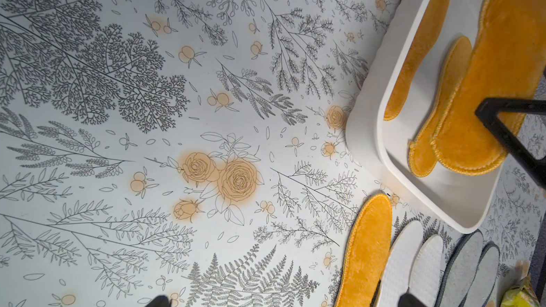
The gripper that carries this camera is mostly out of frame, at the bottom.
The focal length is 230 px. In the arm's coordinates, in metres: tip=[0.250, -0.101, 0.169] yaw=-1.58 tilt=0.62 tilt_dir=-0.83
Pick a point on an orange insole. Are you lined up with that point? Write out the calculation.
Orange insole: at (513, 67)
Where the gripper would land, going straight down: (208, 218)
Offset right in the picture ≈ 0.235 m
Offset up in the picture ≈ 0.129 m
Picture right, in the arm's axes = (cos(yaw), sin(yaw)) = (cos(-1.58), sin(-1.58)) = (-0.009, -1.000)
Picture up, in the arm's axes = (-sin(yaw), cos(yaw)) = (1.000, -0.009)
Move = offset right × picture right + offset up × picture up = 0.235 × (-0.009, -1.000) + 0.129 × (1.000, -0.009) = (0.127, -0.236) m
Goal = tip + move = (0.250, -0.101) + (0.127, -0.236) = (0.377, -0.337) m
Distance to move = √(0.127² + (-0.236)²) = 0.268 m
Lined up (within 0.02 m)? 0.268 ≥ 0.02, so no
